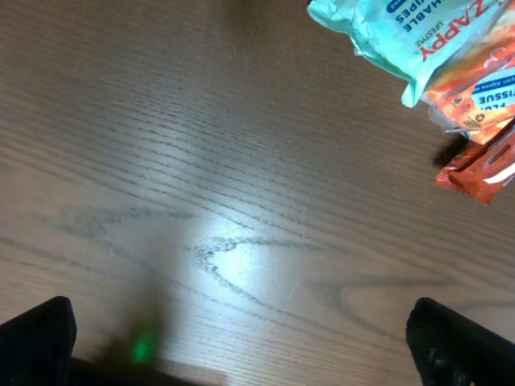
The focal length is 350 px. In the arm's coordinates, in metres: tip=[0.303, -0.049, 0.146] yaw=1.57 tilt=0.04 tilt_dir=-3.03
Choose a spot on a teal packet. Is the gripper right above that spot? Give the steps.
Teal packet: at (407, 33)
Where the gripper would land: (241, 148)
Offset right in the picture ≈ 0.082 m
Offset up in the picture ≈ 0.073 m
Picture right, in the arm's axes = (cos(yaw), sin(yaw)) = (cos(1.57), sin(1.57)) = (0.001, 1.000)
Picture up, in the arm's axes = (-sin(yaw), cos(yaw)) = (-1.000, 0.001)
Move = offset right * picture right + offset up * picture up = 0.082 * (0.001, 1.000) + 0.073 * (-1.000, 0.001) = (-0.073, 0.082) m
Goal = tip + move = (0.303, -0.049) + (-0.073, 0.082) = (0.230, 0.033) m
Distance to move = sqrt((-0.073)^2 + 0.082^2) = 0.110 m
Lined up (within 0.02 m)? 0.110 >= 0.02, so no
